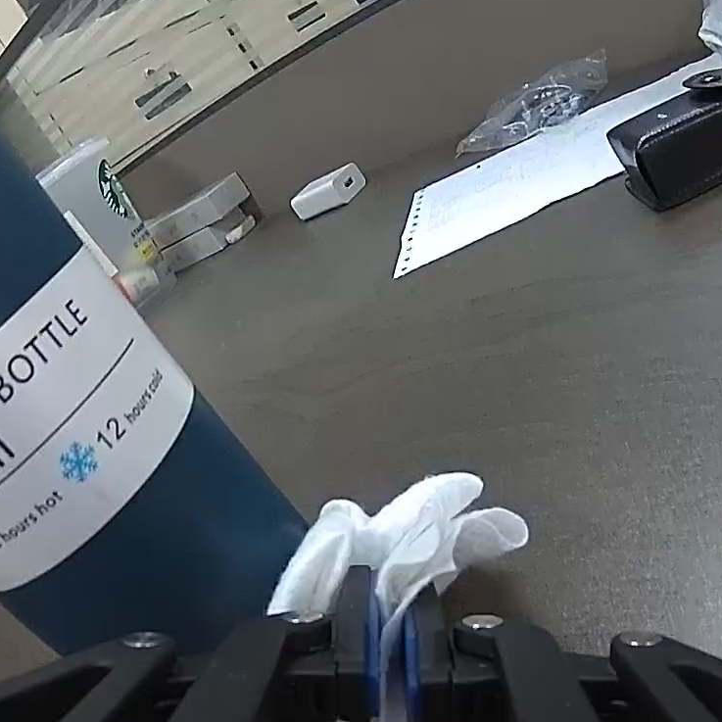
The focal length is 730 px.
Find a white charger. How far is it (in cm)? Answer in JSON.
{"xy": [330, 191], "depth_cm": 55.0}
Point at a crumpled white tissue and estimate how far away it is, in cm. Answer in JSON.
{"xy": [423, 523], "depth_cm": 12.9}
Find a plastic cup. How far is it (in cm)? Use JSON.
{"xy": [100, 199], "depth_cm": 62.3}
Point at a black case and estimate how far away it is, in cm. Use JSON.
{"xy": [715, 146], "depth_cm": 25.0}
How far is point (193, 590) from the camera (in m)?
0.134
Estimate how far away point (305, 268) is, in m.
0.474
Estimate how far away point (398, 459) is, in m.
0.235
